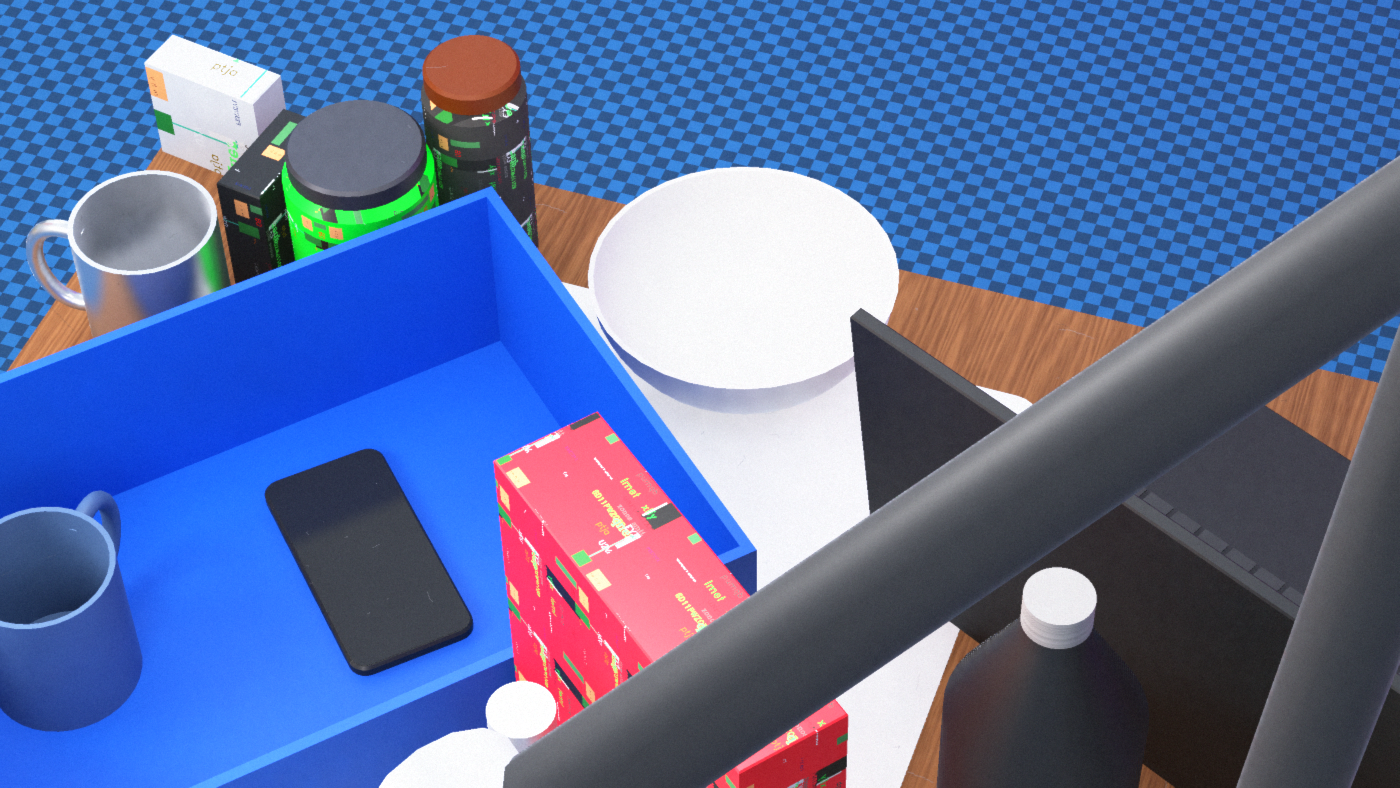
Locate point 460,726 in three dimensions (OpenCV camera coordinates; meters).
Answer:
(-0.117, 0.162, 1.436)

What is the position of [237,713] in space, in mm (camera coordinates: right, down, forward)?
(-243, 168, 1544)

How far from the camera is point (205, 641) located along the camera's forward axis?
157.6cm

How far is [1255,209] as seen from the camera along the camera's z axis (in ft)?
8.722

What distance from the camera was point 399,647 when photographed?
1.561m

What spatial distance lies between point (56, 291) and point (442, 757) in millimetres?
894

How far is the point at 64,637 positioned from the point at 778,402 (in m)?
0.410

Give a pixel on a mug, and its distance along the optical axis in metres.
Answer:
(135, 240), 1.715 metres

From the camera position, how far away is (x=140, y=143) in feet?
8.988

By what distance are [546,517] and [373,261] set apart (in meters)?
0.388

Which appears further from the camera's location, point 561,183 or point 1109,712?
point 561,183

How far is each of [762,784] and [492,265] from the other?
0.547 metres

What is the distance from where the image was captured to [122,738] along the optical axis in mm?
1534

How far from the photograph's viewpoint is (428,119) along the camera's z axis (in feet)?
5.481

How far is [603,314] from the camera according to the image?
1.674 m

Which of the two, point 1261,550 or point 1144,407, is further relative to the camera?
point 1261,550

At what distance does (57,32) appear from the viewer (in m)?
2.847

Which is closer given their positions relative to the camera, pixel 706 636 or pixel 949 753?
pixel 706 636
